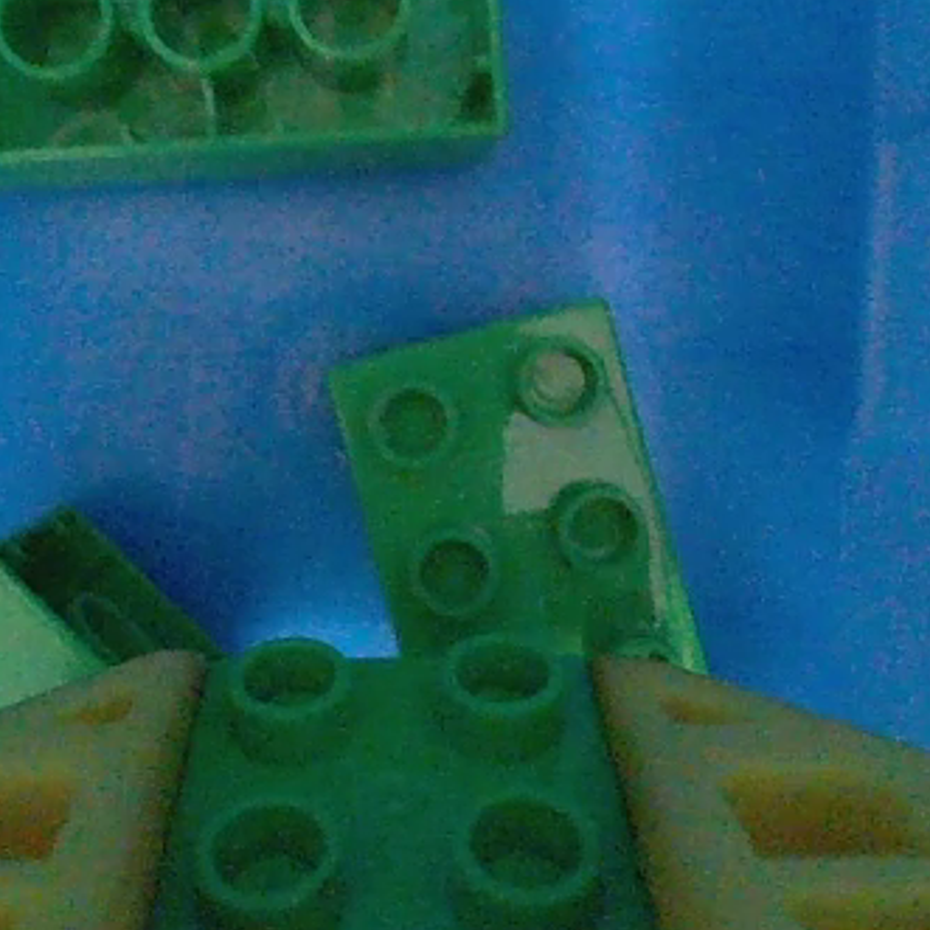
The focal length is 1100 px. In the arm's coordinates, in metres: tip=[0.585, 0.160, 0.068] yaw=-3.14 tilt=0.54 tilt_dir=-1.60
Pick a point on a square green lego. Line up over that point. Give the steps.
Square green lego: pixel (414, 810)
Where the gripper would land: (399, 712)
Gap right in the picture ≈ 0.000 m
Gap up in the picture ≈ -0.001 m
Picture right, in the arm's axes = (cos(yaw), sin(yaw)) = (cos(-3.14), sin(-3.14)) = (-1.000, -0.002)
Picture up, in the arm's axes = (-sin(yaw), cos(yaw)) = (0.002, -1.000)
Move = gap right × picture right + gap up × picture up = 0.000 × (-1.000, -0.002) + (-0.001) × (0.002, -1.000) = (0.000, 0.001) m
Target = tip + move = (0.585, 0.160) + (0.000, 0.001) = (0.585, 0.161) m
Length of the move = √(0.000² + 0.001²) = 0.001 m
Already lined up (within 0.02 m)? 0.001 < 0.02, so yes
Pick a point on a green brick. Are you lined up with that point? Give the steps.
Green brick: pixel (231, 12)
Where the gripper would land: (399, 712)
Gap right in the picture ≈ -0.019 m
Gap up in the picture ≈ 0.072 m
Picture right, in the arm's axes = (cos(yaw), sin(yaw)) = (cos(-3.14), sin(-3.14)) = (-1.000, -0.002)
Picture up, in the arm's axes = (-sin(yaw), cos(yaw)) = (0.002, -1.000)
Move = gap right × picture right + gap up × picture up = -0.019 × (-1.000, -0.002) + 0.072 × (0.002, -1.000) = (0.019, -0.072) m
Target = tip + move = (0.585, 0.160) + (0.019, -0.072) = (0.604, 0.088) m
Length of the move = √(0.019² + (-0.072)²) = 0.074 m
Lined up (within 0.02 m)? 0.074 ≥ 0.02, so no
